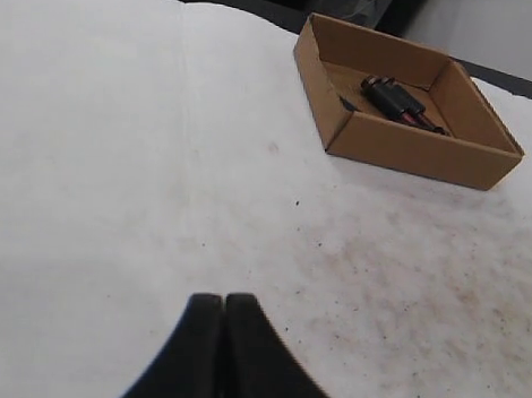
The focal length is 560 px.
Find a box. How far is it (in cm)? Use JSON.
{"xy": [339, 52], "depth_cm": 52.3}
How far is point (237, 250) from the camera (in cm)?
31.1
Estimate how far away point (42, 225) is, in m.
0.28
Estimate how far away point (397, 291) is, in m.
0.33
